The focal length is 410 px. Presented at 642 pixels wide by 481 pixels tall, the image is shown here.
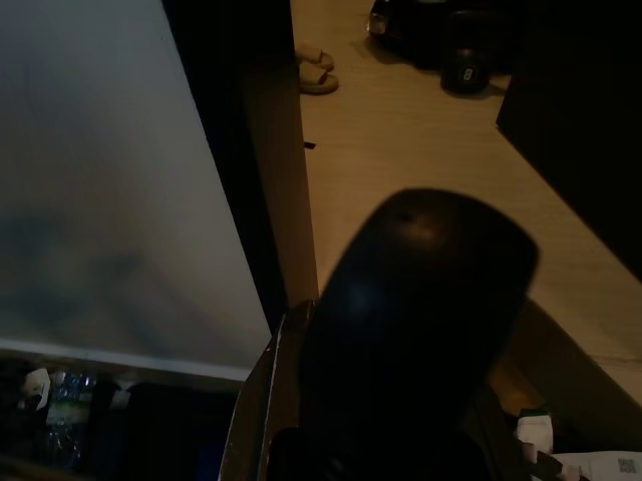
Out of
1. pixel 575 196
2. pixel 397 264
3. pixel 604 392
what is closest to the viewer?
pixel 397 264

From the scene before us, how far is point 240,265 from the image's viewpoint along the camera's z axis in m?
0.386

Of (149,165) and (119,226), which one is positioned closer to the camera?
(149,165)

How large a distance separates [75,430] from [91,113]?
0.597 m

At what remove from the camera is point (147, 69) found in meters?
0.225

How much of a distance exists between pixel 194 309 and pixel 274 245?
7.25 inches

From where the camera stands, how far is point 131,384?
68.0 cm

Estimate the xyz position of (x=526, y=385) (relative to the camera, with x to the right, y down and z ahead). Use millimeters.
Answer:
(340, 251, 667)

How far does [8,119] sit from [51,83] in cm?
5.5

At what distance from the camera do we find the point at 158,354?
612 mm

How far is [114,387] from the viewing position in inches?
26.76

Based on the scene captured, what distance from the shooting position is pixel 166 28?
0.679 ft

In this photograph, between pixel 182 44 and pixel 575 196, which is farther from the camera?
pixel 575 196

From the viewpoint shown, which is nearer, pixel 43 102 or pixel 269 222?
pixel 43 102

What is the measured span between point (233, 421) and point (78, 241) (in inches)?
14.98

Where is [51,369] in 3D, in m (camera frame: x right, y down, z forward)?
(-0.457, 0.228, 0.679)

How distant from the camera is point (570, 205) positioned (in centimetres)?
91.5

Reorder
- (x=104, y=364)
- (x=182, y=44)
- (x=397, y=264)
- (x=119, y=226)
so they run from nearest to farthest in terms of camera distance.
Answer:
(x=397, y=264), (x=182, y=44), (x=119, y=226), (x=104, y=364)

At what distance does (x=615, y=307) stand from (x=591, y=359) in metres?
0.305

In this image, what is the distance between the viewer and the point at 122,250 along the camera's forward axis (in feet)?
1.270

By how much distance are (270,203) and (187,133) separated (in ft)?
0.281

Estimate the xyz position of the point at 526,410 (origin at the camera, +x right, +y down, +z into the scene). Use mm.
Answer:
(307, 264, 601)

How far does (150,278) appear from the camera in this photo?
0.426 m
